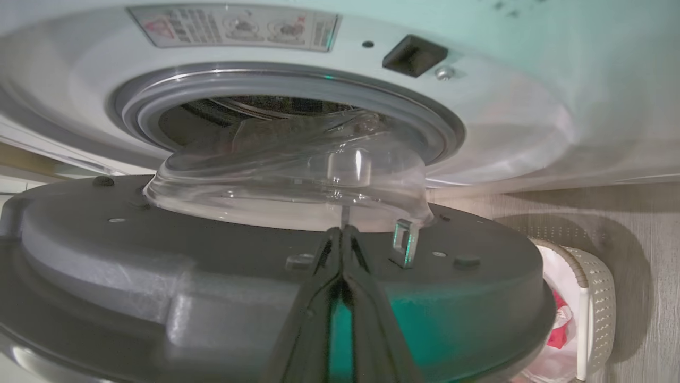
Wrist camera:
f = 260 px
Question: Estimate depth: point (593, 245).
[A] 65.7 in [B] 16.0 in [C] 32.5 in
Answer: [B]

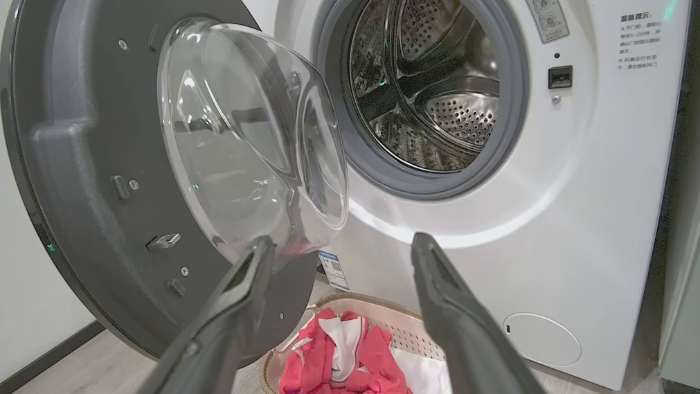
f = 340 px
Question: Estimate depth: point (103, 28).
[A] 5.3 in [B] 8.6 in [C] 13.9 in
Answer: [B]

